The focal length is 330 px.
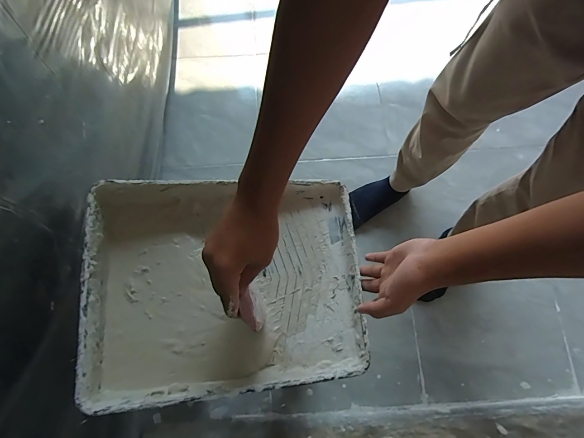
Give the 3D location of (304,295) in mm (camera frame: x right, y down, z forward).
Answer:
(19, 111, 476)

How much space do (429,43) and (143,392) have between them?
1.340 meters

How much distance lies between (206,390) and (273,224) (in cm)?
22.2

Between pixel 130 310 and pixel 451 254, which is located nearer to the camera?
pixel 451 254

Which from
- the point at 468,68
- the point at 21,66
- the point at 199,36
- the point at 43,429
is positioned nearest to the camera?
the point at 21,66

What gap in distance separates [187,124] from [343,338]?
803 mm

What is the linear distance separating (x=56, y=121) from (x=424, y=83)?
3.656ft

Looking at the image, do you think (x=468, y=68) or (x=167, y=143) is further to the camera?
(x=167, y=143)

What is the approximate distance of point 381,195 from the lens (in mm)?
950

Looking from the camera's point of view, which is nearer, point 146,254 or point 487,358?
point 146,254

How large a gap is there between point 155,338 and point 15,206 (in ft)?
0.739

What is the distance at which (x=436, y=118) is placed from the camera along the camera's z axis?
642mm

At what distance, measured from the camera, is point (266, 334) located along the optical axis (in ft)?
1.494

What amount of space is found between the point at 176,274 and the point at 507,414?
2.690 feet

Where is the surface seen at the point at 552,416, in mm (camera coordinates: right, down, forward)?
(573, 435, 722)

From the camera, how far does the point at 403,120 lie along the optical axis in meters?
1.033

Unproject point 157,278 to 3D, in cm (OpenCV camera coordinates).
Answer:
(-18.6, 8.3, 45.6)

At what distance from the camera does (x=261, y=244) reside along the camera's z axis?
0.343m

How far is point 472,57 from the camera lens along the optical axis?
1.743 feet

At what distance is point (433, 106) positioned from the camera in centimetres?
64.2

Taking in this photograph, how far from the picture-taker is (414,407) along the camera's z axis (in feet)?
2.728

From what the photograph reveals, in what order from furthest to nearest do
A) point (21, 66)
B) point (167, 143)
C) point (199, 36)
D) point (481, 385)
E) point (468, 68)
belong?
1. point (199, 36)
2. point (167, 143)
3. point (481, 385)
4. point (468, 68)
5. point (21, 66)

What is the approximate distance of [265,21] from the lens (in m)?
1.112
